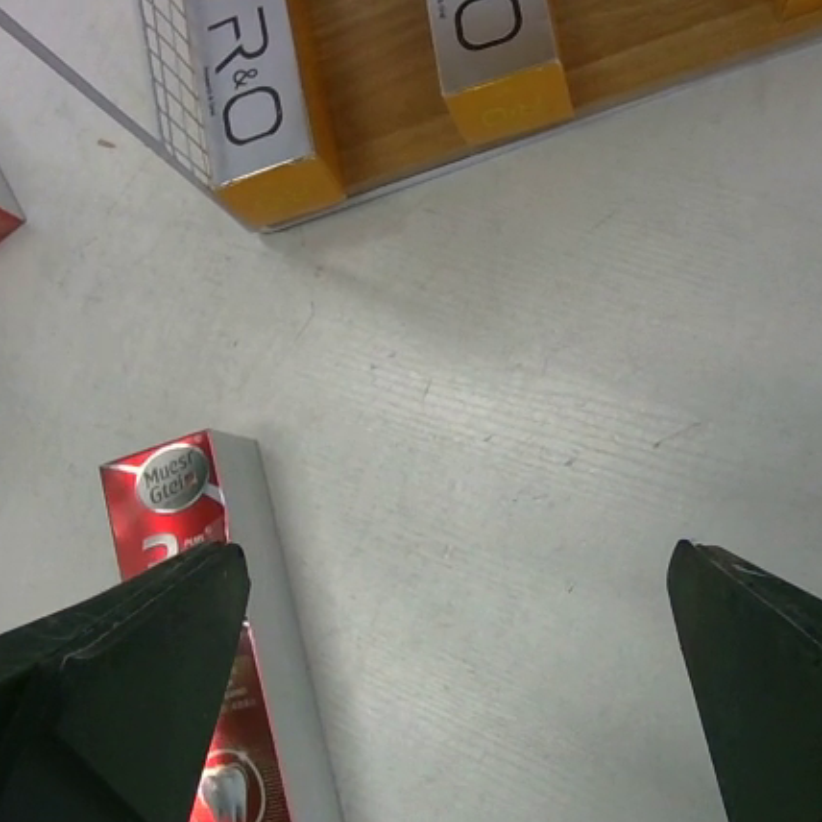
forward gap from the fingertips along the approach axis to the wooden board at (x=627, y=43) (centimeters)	25.7
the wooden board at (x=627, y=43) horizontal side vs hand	right
